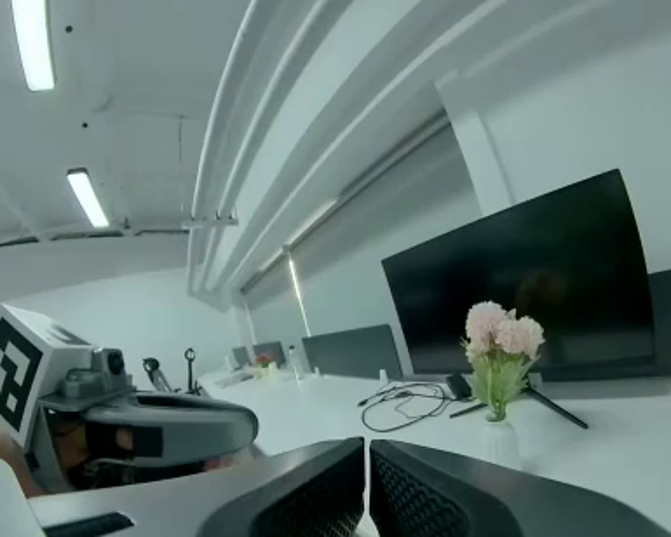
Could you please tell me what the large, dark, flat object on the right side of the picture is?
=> It is a wide monitor with a dark screen, standing on the desk.
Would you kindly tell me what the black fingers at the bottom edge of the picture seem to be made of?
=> They seem to be made of a black plastic or rubber-like material with a textured inner surface.
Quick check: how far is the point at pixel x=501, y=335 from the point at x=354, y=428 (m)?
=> About 0.56 m.
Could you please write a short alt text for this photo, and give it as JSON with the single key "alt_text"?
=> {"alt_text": "A wide-angle view of a white desk with pale pink flowers in a white vase, a dark monitor and a coiled cable, seen past black gripper fingers."}
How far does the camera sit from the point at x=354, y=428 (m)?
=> About 0.68 m.
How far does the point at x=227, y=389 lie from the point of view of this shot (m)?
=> About 1.70 m.
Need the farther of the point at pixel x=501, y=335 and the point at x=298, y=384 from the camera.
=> The point at x=298, y=384.
